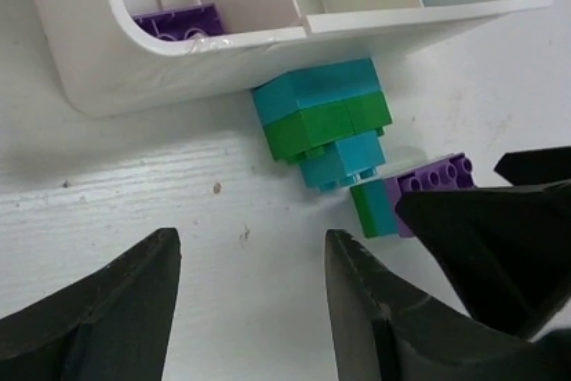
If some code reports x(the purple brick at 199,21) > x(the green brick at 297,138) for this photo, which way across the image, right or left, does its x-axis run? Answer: left
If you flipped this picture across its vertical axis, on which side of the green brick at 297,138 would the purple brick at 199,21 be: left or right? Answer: right
